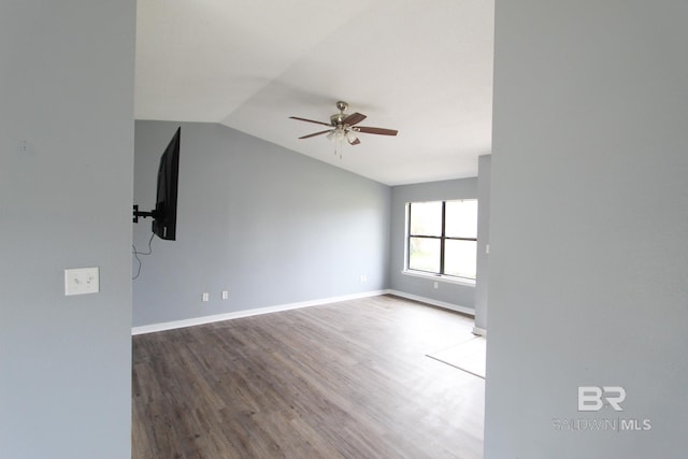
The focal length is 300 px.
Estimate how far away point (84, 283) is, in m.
1.354
